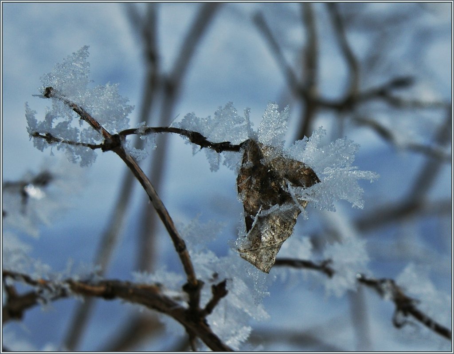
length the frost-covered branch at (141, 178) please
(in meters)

0.059 meters

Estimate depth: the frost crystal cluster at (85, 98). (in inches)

5.7 inches

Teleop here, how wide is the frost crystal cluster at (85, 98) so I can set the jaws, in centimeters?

2.5 centimeters

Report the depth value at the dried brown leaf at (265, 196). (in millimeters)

135 millimeters

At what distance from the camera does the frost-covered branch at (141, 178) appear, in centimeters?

14.4 centimeters

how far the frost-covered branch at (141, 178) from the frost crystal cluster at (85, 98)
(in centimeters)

2.4 centimeters

